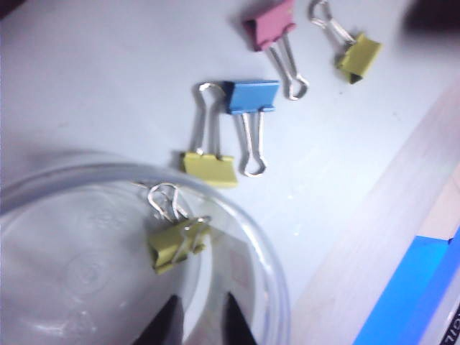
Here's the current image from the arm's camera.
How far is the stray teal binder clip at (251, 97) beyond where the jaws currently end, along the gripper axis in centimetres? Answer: 9.0 centimetres
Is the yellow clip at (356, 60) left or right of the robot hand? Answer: right
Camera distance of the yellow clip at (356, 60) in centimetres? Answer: 19.0 centimetres
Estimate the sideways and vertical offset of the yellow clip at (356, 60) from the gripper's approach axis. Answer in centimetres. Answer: 7.8 centimetres to the right, then 4.4 centimetres up
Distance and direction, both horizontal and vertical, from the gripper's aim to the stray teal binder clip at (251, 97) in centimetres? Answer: 1.6 centimetres to the right, then 3.5 centimetres up
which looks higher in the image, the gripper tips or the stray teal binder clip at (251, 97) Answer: the stray teal binder clip at (251, 97)
